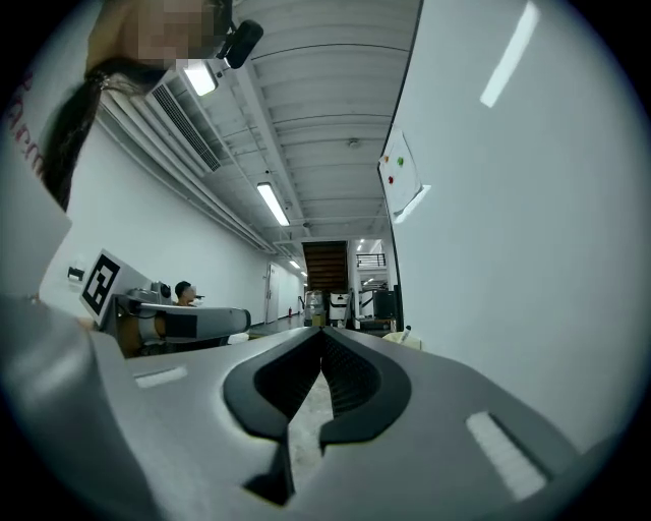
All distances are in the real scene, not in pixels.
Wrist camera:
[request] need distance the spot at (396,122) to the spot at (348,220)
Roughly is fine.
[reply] 2.5 metres
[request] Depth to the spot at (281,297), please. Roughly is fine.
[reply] 4.2 metres
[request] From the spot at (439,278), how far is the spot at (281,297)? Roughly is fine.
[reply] 4.4 metres
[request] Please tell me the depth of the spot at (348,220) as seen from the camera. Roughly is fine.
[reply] 2.9 metres
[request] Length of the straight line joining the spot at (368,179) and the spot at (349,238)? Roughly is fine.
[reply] 1.5 metres
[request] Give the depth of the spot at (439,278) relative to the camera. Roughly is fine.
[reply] 0.3 metres
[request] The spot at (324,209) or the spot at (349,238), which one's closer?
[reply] the spot at (324,209)
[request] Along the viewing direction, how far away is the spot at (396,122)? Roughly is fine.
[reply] 0.3 metres
